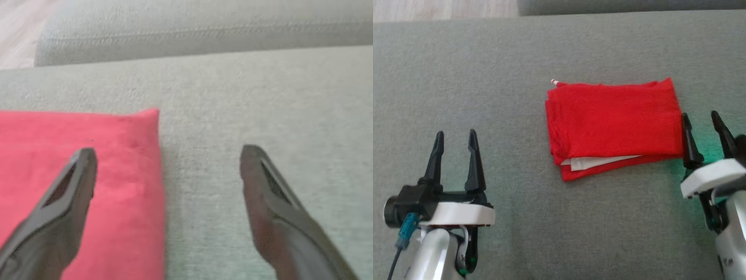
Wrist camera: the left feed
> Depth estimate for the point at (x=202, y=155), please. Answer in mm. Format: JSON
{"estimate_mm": 201}
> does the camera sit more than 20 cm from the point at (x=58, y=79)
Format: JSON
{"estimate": true}
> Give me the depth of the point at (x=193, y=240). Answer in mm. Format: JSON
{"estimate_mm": 159}
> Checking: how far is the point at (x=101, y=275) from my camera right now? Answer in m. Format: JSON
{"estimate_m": 0.124}
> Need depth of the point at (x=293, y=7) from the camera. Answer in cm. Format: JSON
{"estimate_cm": 45.7}
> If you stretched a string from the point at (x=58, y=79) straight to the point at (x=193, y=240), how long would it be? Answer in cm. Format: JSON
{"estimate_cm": 21.1}
